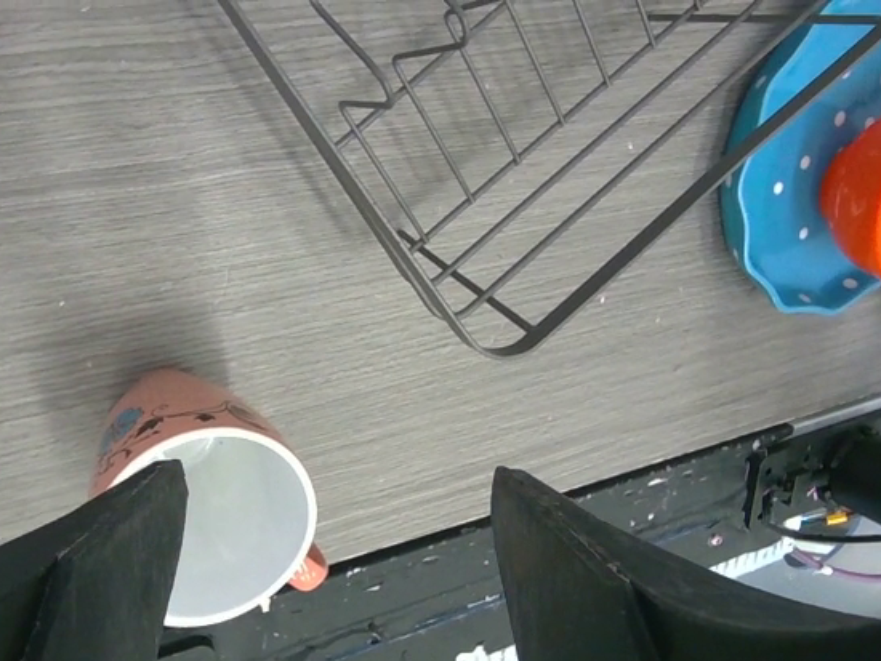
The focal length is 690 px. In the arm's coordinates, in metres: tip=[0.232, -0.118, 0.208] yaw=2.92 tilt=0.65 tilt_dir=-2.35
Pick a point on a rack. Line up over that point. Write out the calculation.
Rack: pixel (481, 143)
Where the gripper would land: (182, 296)
Gap right in the picture ≈ 0.153 m
Gap up in the picture ≈ 0.068 m
Picture right, in the arm's axes = (cos(yaw), sin(yaw)) = (cos(2.92), sin(2.92)) = (-0.976, 0.220)
Picture up, in the arm's axes = (-sin(yaw), cos(yaw)) = (-0.220, -0.976)
Move = gap right × picture right + gap up × picture up = 0.153 × (-0.976, 0.220) + 0.068 × (-0.220, -0.976) = (-0.164, -0.033) m
Goal = tip + move = (0.232, -0.118) + (-0.164, -0.033) = (0.068, -0.151) m
Length of the move = √((-0.164)² + (-0.033)²) = 0.167 m
Lined up before moving (within 0.02 m)? 0.167 ≥ 0.02, so no
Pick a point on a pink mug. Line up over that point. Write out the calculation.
Pink mug: pixel (175, 420)
Where the gripper would land: (182, 296)
Gap right in the picture ≈ -0.019 m
Gap up in the picture ≈ -0.025 m
Picture right, in the arm's axes = (cos(yaw), sin(yaw)) = (cos(2.92), sin(2.92)) = (-0.976, 0.220)
Picture up, in the arm's axes = (-sin(yaw), cos(yaw)) = (-0.220, -0.976)
Move = gap right × picture right + gap up × picture up = -0.019 × (-0.976, 0.220) + (-0.025) × (-0.220, -0.976) = (0.024, 0.020) m
Goal = tip + move = (0.232, -0.118) + (0.024, 0.020) = (0.256, -0.098) m
Length of the move = √(0.024² + 0.020²) = 0.031 m
Lined up before moving (within 0.02 m)? 0.031 ≥ 0.02, so no
